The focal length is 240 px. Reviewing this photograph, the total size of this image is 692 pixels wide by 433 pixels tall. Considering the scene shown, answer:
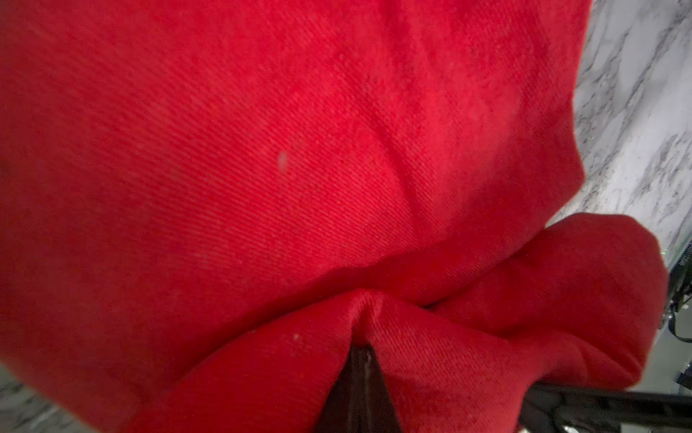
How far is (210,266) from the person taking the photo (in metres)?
0.075

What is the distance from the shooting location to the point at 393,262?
0.105 metres

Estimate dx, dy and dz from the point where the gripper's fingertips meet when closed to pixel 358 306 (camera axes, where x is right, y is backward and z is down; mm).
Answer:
(2, 12, -23)

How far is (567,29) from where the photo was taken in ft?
0.336

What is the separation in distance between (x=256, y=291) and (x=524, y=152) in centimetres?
13.5

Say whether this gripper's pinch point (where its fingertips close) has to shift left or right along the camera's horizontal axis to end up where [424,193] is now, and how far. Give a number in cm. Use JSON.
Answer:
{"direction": "right", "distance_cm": 2.8}

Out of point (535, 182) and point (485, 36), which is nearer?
point (485, 36)

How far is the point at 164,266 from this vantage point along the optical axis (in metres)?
0.071

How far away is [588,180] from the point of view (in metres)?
0.194

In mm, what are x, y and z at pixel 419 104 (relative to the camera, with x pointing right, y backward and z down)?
(22, -82, -37)

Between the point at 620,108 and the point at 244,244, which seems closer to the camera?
the point at 244,244

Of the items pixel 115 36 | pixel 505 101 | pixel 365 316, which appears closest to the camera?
pixel 115 36

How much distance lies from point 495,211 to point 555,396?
0.075 metres

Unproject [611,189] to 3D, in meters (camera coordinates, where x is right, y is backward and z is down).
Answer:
(0.231, -0.216, -0.026)

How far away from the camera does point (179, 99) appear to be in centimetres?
5.9

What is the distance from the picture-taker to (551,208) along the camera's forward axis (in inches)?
5.25

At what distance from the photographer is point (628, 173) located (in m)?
0.221

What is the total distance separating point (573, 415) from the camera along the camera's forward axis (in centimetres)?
9.3

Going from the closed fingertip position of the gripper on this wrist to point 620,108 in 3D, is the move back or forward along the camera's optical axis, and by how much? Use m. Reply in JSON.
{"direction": "forward", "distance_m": 0.093}

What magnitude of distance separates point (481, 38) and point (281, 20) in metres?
0.073

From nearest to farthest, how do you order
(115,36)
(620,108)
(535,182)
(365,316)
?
(115,36)
(365,316)
(535,182)
(620,108)

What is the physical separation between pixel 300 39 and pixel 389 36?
28 millimetres

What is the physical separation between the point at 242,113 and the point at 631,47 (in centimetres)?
27.3

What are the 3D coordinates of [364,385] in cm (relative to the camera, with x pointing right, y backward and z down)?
(0.3, -7.0, 4.4)

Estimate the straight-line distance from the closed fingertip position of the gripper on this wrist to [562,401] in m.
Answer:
0.085
